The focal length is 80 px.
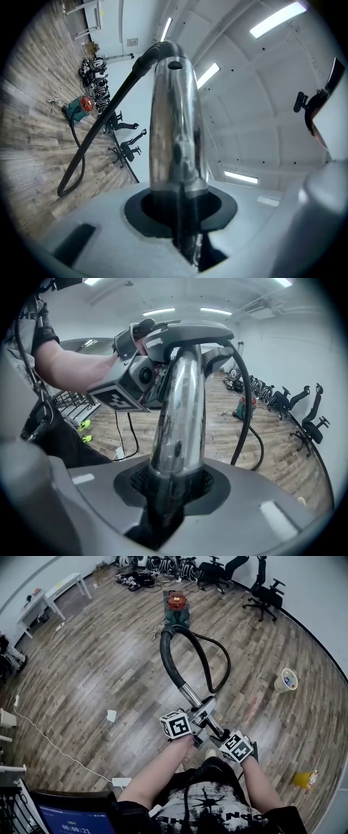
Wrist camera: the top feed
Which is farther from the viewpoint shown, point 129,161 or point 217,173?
point 217,173

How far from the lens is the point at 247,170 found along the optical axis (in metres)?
2.646

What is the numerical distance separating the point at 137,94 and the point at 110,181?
3.141 meters

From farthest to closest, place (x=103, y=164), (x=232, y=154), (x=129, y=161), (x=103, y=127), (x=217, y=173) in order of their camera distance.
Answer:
(x=217, y=173)
(x=232, y=154)
(x=129, y=161)
(x=103, y=127)
(x=103, y=164)

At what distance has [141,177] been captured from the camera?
2756 mm

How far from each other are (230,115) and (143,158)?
3493mm

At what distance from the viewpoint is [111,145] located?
6.850 ft

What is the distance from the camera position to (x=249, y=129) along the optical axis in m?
2.169

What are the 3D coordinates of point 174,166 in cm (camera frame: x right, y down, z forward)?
(-0.2, 2.4, 6.6)

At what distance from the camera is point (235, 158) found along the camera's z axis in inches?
121.50

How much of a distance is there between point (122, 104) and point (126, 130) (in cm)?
102.1

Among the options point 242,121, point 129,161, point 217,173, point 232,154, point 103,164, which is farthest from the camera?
point 217,173

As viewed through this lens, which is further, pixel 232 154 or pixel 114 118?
pixel 232 154

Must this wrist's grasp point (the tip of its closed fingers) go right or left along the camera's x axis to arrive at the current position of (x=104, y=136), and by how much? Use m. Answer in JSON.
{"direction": "left", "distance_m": 2.002}

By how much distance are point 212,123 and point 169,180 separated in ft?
12.380

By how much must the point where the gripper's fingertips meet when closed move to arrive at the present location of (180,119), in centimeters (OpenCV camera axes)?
(-0.5, -7.0, -3.7)

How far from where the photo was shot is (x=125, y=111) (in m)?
2.722

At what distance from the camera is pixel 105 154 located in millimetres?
1530

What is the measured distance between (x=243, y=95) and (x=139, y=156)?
12.956 ft

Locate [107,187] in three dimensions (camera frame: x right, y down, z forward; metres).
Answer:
(-1.188, 0.859, 1.030)

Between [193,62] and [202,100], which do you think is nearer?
[193,62]

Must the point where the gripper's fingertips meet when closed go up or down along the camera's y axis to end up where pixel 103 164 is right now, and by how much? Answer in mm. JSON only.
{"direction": "down", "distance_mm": 488}

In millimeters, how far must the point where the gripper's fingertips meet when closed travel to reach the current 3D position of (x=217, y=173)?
4637

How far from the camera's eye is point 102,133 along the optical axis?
1795 mm

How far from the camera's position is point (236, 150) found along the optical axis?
2896 mm

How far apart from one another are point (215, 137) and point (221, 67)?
9.016 ft

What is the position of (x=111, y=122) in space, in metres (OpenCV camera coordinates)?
(-2.020, -0.450, 2.125)
